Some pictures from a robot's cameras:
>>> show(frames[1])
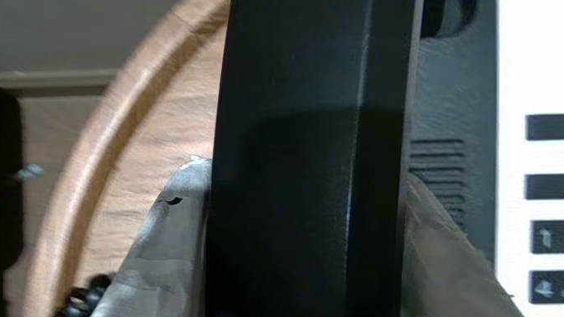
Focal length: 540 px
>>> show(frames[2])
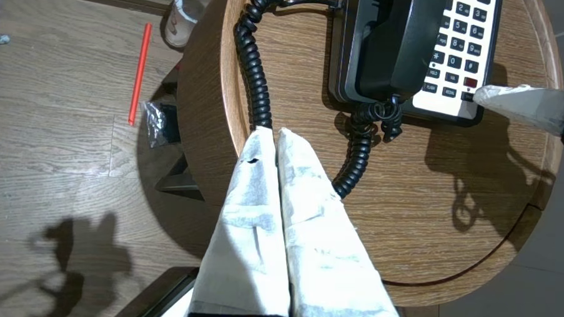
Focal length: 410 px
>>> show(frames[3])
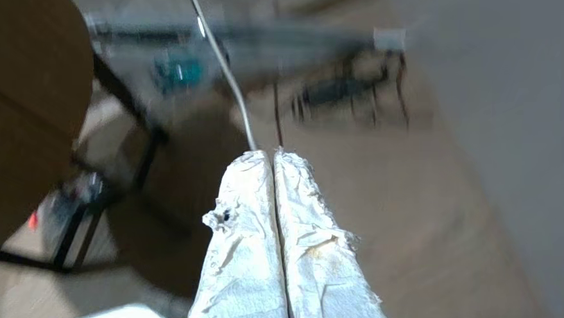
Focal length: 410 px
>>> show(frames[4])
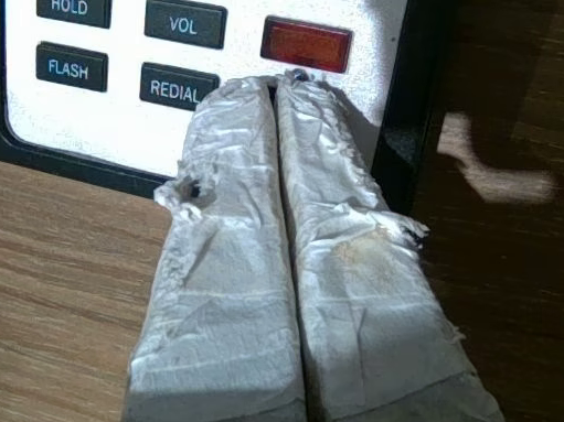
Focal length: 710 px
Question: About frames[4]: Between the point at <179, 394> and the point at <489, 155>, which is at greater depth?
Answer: The point at <489, 155> is deeper.

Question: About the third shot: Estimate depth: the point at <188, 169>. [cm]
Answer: 86.6cm, roughly.

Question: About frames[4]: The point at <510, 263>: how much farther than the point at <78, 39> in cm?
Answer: Approximately 3.2cm.

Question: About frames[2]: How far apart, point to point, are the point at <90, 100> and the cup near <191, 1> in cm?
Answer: That's roughly 30.1cm.

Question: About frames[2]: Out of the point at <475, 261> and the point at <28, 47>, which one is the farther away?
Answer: I think the point at <28, 47>.

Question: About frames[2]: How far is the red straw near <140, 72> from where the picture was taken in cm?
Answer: Somewhere near 88.2cm.

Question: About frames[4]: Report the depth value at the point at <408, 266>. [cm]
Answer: About 8.4cm from the camera.

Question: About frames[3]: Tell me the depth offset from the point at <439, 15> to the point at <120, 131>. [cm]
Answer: The gap is 24.1cm.

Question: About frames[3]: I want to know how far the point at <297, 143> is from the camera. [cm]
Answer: About 83.6cm from the camera.

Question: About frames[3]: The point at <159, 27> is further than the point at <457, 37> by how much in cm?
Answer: It's 13.8cm deeper.

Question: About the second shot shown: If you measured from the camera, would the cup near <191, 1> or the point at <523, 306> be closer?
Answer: The cup near <191, 1>, it seems.

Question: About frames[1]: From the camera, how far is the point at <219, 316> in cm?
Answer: It's 10.4cm away.

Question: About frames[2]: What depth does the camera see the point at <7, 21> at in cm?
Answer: That's 76.2cm.

